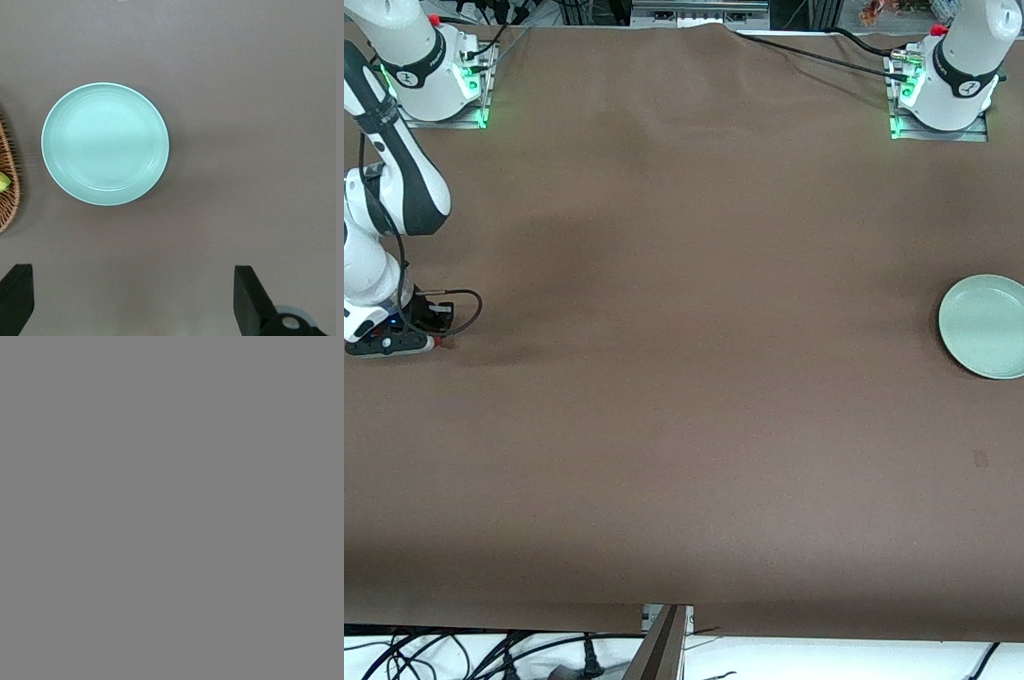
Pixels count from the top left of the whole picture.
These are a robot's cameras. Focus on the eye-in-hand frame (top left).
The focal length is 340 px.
**Question:** Teleop here, how wide is the pale mint-green plate at <105, 143> so I can set the jaws? Give it in centimetres.
**Answer:** 19.9 cm

**Question:** The pale mint-green plate at <105, 143> — depth? Give it in centimetres.
**Answer:** 55.1 cm

